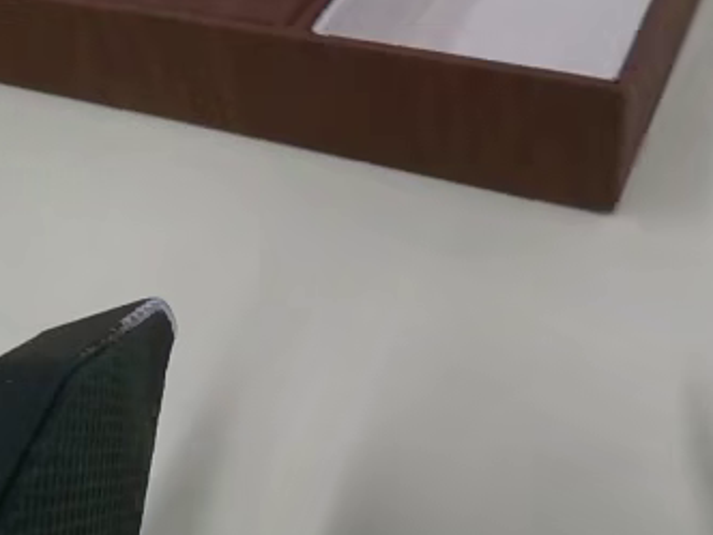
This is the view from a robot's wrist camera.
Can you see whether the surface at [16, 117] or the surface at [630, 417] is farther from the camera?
surface at [16, 117]

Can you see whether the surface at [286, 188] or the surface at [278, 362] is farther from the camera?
surface at [286, 188]

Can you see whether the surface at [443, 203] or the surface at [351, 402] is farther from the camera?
surface at [443, 203]

